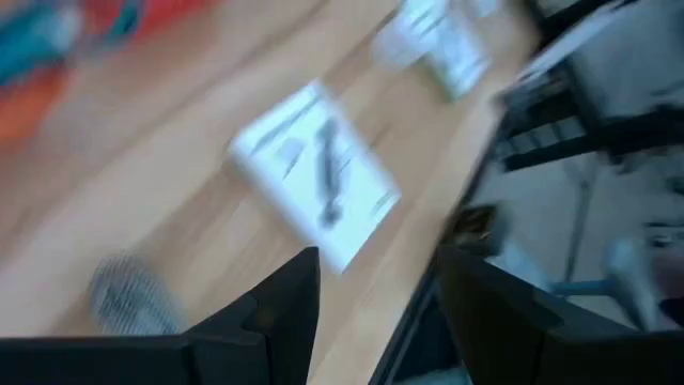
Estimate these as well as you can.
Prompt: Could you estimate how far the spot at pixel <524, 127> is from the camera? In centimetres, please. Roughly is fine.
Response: Roughly 68 centimetres.

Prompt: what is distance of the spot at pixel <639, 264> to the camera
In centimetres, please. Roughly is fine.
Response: 74 centimetres from the camera.

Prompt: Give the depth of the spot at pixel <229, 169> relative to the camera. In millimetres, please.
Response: That's 229 millimetres.

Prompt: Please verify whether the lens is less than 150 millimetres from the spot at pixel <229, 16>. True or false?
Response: false

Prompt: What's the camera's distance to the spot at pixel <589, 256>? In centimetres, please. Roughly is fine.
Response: Roughly 241 centimetres from the viewpoint.

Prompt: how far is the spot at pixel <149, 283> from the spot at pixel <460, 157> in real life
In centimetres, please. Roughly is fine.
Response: Approximately 31 centimetres.

